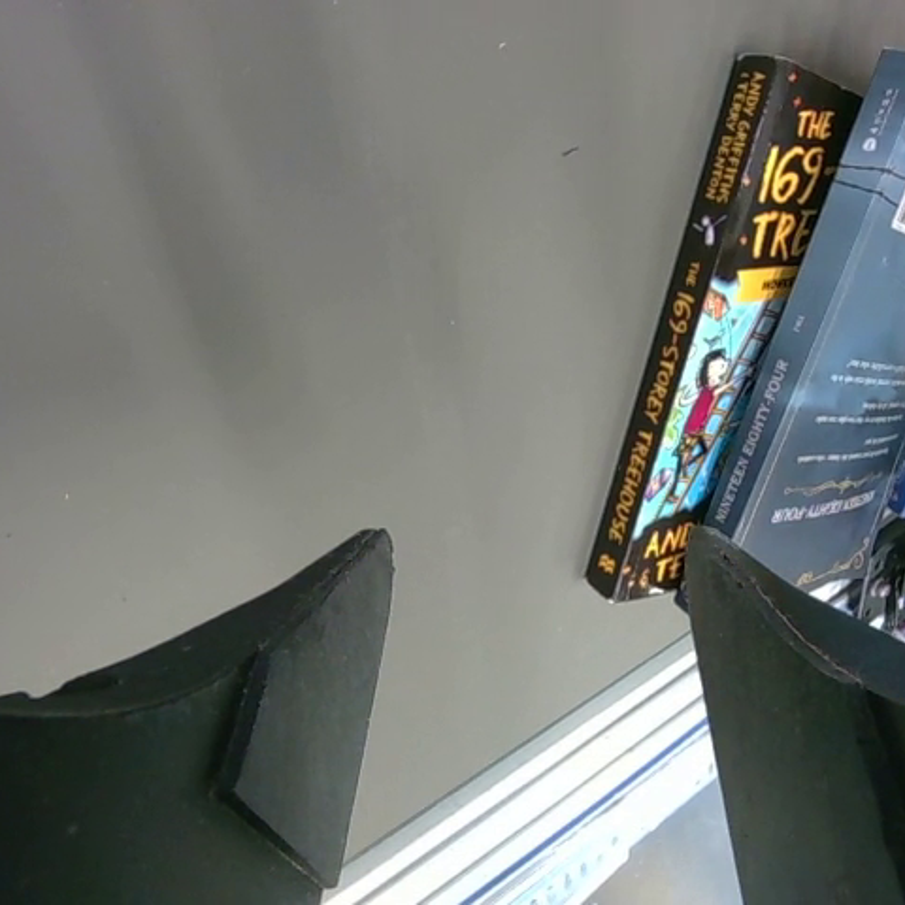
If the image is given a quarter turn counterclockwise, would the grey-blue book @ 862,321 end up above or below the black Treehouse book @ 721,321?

Above.

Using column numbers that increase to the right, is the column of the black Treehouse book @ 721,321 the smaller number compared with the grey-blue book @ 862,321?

Yes.

